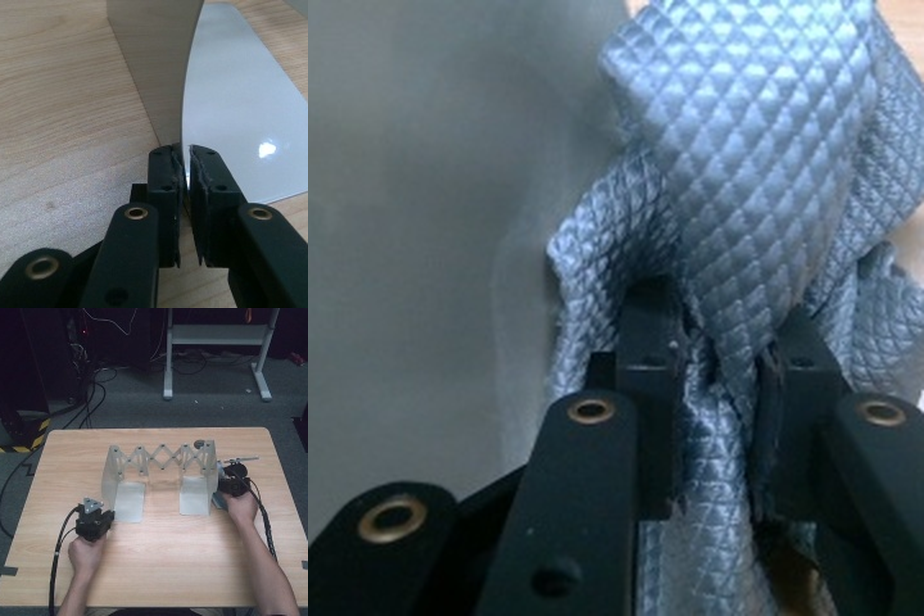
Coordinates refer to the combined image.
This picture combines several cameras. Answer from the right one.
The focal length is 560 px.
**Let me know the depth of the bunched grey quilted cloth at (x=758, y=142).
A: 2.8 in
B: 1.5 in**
A

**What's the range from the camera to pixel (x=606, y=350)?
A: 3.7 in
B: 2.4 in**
A

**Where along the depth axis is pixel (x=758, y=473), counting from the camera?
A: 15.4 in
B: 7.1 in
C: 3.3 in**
C

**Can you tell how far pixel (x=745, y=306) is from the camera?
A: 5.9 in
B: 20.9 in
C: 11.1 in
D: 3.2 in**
D

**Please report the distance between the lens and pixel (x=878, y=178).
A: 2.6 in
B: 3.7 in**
B

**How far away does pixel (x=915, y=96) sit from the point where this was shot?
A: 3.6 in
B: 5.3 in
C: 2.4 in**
A

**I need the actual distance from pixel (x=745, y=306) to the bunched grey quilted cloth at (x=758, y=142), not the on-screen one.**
0.9 in

